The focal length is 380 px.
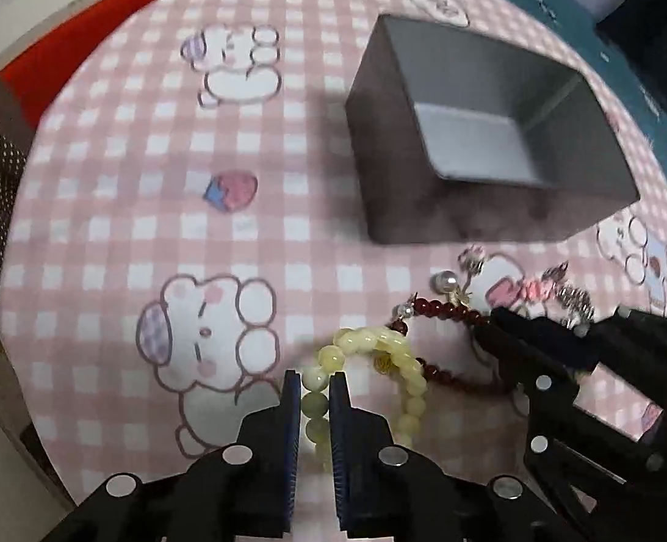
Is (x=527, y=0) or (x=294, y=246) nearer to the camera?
(x=294, y=246)

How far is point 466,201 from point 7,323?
0.706 feet

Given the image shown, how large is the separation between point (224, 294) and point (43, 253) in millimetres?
98

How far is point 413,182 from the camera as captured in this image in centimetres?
13.1

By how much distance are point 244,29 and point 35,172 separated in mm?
159

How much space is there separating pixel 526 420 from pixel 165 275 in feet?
0.647

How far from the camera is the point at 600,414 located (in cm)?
18.4

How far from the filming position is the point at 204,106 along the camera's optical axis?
0.184 metres

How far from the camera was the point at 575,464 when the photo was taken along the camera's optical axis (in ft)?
0.338

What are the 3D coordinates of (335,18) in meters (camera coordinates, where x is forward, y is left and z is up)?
(0.228, -0.004, 0.184)

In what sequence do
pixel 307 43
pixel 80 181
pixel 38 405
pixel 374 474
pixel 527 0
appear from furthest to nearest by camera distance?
1. pixel 527 0
2. pixel 307 43
3. pixel 80 181
4. pixel 38 405
5. pixel 374 474

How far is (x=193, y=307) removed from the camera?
15.4 cm

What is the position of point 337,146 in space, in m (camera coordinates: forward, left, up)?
(0.193, -0.003, 0.066)

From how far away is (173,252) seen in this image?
0.159 m

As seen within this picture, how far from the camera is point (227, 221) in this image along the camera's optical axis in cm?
16.8

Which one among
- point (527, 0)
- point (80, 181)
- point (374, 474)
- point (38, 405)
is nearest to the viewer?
point (374, 474)

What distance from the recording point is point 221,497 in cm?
6.2

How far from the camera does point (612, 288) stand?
214 millimetres

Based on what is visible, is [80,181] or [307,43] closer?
[80,181]

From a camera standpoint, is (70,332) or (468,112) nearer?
(70,332)

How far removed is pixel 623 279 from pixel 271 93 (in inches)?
10.80

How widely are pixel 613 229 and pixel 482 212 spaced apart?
175 millimetres

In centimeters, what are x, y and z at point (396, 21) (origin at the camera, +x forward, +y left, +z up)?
(14.6, -3.1, 11.7)
